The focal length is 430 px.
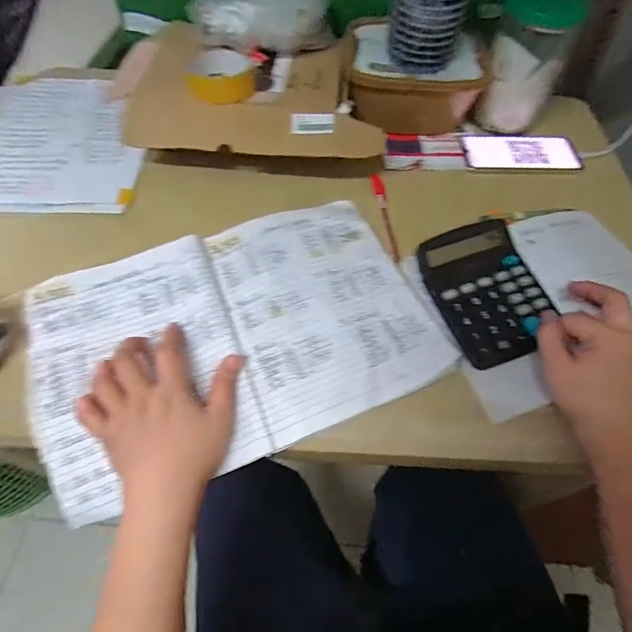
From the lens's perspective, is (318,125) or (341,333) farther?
(318,125)

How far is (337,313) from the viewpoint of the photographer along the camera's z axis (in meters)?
0.427

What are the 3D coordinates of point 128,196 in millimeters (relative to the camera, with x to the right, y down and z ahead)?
(-232, -149, 531)

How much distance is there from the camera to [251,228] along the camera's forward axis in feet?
1.577

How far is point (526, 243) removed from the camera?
0.492 m

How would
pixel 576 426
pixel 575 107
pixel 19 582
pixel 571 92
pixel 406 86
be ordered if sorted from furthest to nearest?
pixel 571 92 > pixel 19 582 > pixel 575 107 > pixel 406 86 > pixel 576 426

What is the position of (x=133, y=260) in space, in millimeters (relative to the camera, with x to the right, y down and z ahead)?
(-201, -62, 472)

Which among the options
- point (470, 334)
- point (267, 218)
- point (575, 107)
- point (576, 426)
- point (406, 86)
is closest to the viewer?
point (576, 426)

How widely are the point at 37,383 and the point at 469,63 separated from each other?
0.614 m

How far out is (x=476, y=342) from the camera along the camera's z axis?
1.353 ft

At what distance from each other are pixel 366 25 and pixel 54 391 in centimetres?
58.7

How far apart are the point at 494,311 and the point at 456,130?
33.0cm

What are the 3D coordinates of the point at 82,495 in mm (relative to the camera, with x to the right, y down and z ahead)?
(-198, 152, 370)

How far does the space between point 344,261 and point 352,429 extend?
0.574 ft

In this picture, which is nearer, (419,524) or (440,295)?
(440,295)

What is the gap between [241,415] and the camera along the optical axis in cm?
38.5

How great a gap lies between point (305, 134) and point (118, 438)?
38.6 centimetres

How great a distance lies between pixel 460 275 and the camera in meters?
0.441

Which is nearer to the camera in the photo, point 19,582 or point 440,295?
point 440,295

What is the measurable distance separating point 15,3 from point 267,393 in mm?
1293

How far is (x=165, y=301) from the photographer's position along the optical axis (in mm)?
439

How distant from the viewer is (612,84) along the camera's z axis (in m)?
1.205

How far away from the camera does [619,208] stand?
551 mm
